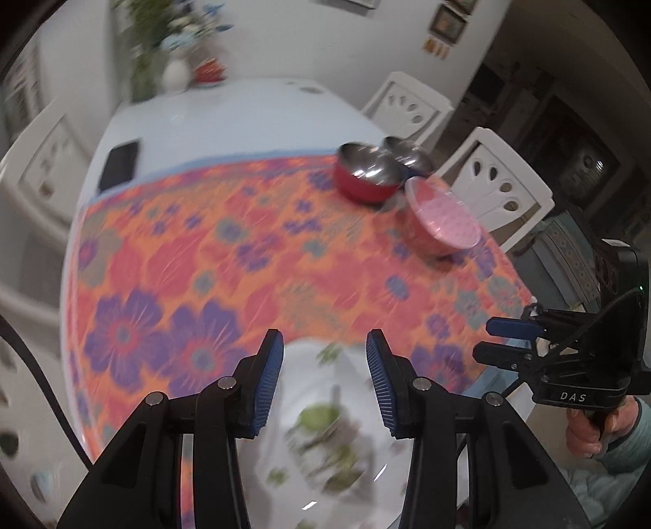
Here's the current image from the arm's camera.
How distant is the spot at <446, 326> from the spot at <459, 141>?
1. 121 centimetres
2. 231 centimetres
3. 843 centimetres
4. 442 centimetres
4
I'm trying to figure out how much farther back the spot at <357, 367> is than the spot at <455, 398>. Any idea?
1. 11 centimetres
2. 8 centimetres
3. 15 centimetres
3
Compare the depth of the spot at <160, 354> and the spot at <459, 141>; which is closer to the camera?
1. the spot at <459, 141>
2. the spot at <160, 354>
2
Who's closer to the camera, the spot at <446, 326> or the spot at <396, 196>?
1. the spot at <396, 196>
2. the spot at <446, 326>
2
